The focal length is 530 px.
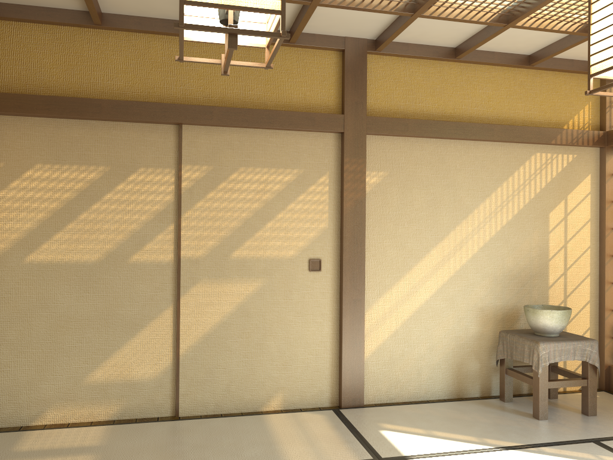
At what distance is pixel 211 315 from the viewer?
411 cm

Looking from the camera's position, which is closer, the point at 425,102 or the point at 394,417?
the point at 394,417

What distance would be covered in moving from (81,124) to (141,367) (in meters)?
1.86

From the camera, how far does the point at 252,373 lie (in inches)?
164

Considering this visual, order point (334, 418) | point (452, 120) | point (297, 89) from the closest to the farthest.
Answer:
point (334, 418) → point (297, 89) → point (452, 120)

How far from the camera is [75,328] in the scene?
3904 millimetres

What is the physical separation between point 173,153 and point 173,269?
89 cm

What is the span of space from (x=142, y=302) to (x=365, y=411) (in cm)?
193

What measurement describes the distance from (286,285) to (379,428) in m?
1.27

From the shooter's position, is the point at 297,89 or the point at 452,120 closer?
the point at 297,89

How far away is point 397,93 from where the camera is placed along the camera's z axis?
4.46 meters

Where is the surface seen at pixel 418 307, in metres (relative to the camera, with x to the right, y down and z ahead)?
(0.95, 0.66, 4.50)

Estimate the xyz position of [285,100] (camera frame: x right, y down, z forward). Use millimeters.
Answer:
(-165, -1037, 4247)

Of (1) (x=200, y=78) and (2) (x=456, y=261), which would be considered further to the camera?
(2) (x=456, y=261)

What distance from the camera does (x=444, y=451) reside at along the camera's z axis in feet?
11.2

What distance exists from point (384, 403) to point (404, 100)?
2545mm

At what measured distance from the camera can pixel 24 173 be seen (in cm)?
383

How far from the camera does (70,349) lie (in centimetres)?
390

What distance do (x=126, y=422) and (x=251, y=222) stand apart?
175cm

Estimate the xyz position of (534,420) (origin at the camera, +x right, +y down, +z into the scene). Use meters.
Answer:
(1.72, 1.44, 4.01)

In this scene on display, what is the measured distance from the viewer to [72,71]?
3.88 metres

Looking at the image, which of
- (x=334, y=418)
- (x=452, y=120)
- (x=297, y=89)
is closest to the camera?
(x=334, y=418)

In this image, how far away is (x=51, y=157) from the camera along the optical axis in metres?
3.88
